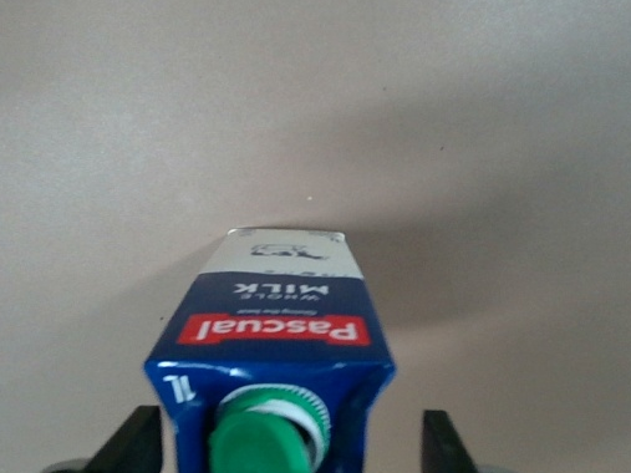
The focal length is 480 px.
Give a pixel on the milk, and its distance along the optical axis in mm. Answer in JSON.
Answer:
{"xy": [275, 326], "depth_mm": 153}

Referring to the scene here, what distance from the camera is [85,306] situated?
32.1 centimetres

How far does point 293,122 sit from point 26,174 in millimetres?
169

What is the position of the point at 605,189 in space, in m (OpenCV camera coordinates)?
(0.194, -0.031, 0.319)

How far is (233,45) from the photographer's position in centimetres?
29.1

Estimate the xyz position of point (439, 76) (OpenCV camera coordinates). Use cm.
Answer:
(7.7, -9.8, 29.9)

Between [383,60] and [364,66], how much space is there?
1.3cm

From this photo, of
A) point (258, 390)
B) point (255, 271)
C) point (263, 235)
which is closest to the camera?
point (258, 390)

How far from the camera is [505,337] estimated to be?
33.9 centimetres

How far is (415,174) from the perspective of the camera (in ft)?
1.02

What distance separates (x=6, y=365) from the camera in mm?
328

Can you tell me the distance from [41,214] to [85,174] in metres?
0.04

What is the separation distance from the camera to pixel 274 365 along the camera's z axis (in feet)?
0.44

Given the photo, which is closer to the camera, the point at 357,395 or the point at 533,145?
the point at 357,395

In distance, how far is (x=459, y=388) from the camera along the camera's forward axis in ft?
1.13

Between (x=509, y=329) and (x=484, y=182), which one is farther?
(x=509, y=329)

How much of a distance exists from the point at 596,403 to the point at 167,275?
32.8cm

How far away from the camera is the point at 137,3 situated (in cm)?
28.4
